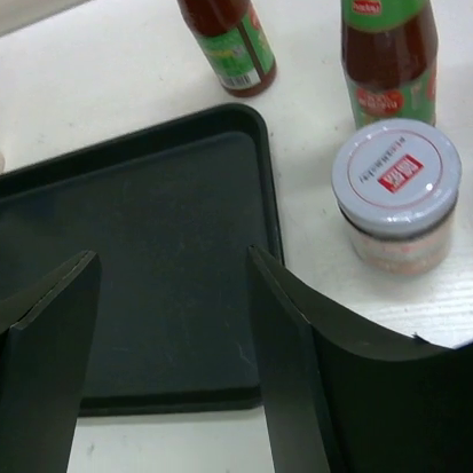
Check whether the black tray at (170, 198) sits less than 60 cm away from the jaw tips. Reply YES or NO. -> YES
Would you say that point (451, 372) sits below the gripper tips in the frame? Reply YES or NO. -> YES.
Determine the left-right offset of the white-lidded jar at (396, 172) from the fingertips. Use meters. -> Probably 0.112 m right.
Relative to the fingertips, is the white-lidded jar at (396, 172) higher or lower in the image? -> In the image, the white-lidded jar at (396, 172) appears higher than the fingertips.
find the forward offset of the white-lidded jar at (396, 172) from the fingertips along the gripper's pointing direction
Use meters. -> The white-lidded jar at (396, 172): 0.076 m.
